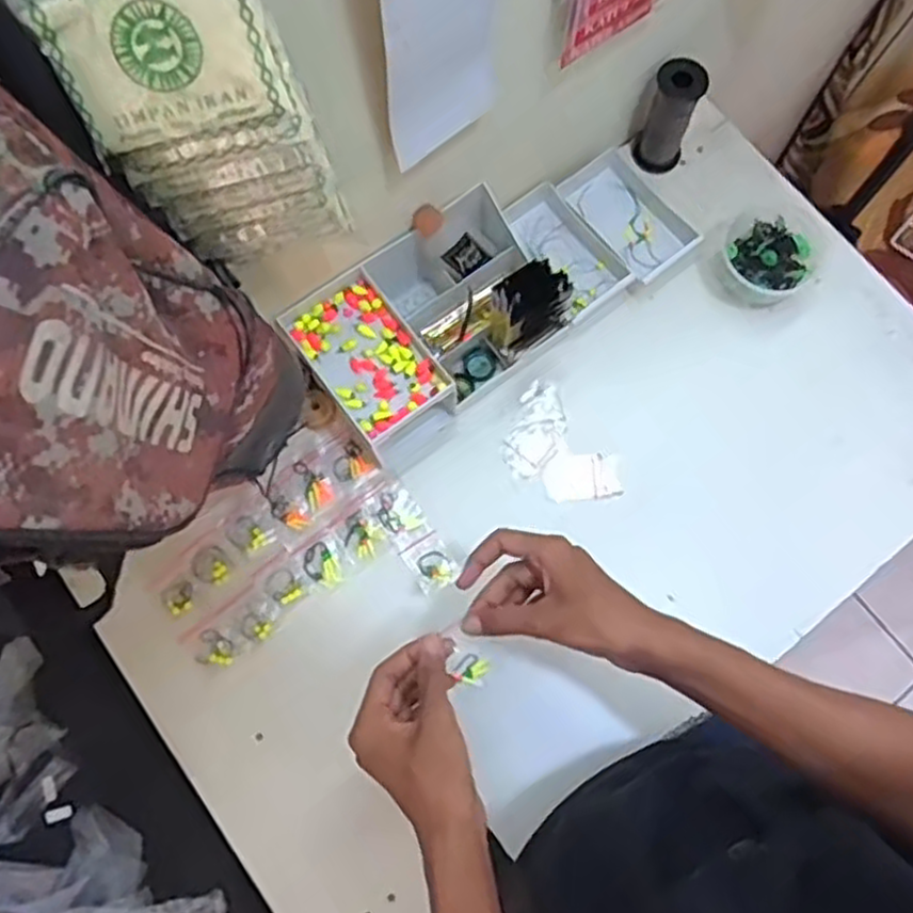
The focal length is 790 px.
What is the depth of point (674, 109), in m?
0.787
